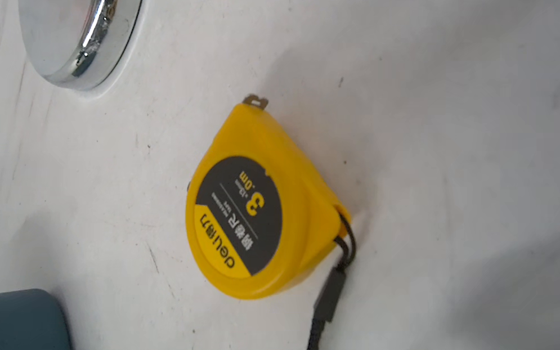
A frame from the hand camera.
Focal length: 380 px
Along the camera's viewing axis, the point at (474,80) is 11.1 cm out.
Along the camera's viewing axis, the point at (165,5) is 19.5 cm out.
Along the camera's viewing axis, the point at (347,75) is 13.4 cm out.
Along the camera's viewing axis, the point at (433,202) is 11.8 cm out.
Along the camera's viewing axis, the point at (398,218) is 12.4 cm out.
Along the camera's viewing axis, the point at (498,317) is 10.9 cm out.
